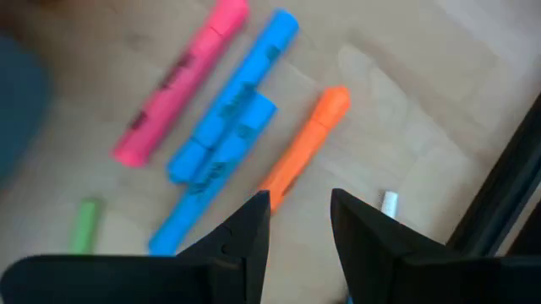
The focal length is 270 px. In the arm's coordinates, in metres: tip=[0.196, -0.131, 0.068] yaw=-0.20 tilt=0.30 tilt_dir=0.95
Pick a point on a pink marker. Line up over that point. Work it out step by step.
Pink marker: at (180, 78)
Spot straight below the gripper: (274, 173)
Error right in the picture ≈ -0.057 m
Error up in the picture ≈ 0.059 m
Picture right, in the arm's axes = (cos(yaw), sin(yaw)) = (cos(-0.20), sin(-0.20)) = (0.980, -0.199)
Picture up, in the arm's axes = (-sin(yaw), cos(yaw)) = (0.199, 0.980)
Move = error right * picture right + error up * picture up = -0.057 * (0.980, -0.199) + 0.059 * (0.199, 0.980) = (-0.044, 0.069) m
Target = tip + move = (0.196, -0.131) + (-0.044, 0.069) = (0.152, -0.062) m
Distance to move = sqrt((-0.044)^2 + 0.069^2) = 0.082 m
Lined up before moving (within 0.02 m)? 0.082 >= 0.02, so no
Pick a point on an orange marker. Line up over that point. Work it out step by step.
Orange marker: at (306, 144)
Spot straight below the gripper: (274, 173)
Error right in the picture ≈ 0.022 m
Error up in the picture ≈ 0.019 m
Picture right, in the arm's axes = (cos(yaw), sin(yaw)) = (cos(-0.20), sin(-0.20)) = (0.980, -0.199)
Picture up, in the arm's axes = (-sin(yaw), cos(yaw)) = (0.199, 0.980)
Move = error right * picture right + error up * picture up = 0.022 * (0.980, -0.199) + 0.019 * (0.199, 0.980) = (0.025, 0.014) m
Target = tip + move = (0.196, -0.131) + (0.025, 0.014) = (0.221, -0.117) m
Distance to move = sqrt(0.025^2 + 0.014^2) = 0.029 m
Lined up before moving (within 0.02 m)? 0.029 >= 0.02, so no
